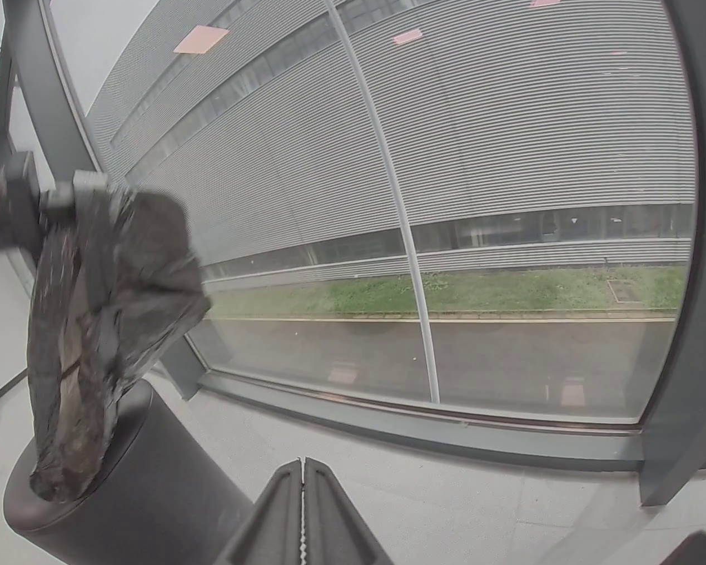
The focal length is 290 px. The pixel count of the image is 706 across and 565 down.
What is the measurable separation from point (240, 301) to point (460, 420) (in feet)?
2.091

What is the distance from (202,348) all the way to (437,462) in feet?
2.943

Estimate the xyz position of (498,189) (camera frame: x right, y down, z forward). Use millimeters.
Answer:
(218, -137, 409)

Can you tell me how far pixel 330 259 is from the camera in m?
0.590

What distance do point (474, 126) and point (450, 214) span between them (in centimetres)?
13.7

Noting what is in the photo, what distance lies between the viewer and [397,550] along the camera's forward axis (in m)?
0.417

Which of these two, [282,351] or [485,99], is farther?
[282,351]

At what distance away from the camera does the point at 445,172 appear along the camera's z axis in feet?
1.403

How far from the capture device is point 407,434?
0.615 m

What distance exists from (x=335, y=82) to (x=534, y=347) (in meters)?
0.569

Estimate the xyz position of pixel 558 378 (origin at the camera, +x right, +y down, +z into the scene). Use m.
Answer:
(0.411, 0.175, 0.500)

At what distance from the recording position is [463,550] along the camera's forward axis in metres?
0.389

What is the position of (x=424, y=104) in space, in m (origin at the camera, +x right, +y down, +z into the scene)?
(0.110, -0.256, 0.388)

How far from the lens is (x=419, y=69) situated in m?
0.364

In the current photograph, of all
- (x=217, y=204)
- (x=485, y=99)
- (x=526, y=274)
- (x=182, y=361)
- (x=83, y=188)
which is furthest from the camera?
(x=182, y=361)

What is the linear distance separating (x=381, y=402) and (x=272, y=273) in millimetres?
428

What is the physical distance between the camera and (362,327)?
2.114ft

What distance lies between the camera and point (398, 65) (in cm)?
37.0

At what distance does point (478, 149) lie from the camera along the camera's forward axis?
15.45 inches

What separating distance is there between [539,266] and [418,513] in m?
0.509

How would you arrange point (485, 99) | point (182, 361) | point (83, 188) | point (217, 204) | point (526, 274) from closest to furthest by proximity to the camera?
1. point (83, 188)
2. point (485, 99)
3. point (526, 274)
4. point (217, 204)
5. point (182, 361)

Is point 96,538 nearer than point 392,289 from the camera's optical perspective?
Yes

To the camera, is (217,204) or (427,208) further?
(217,204)
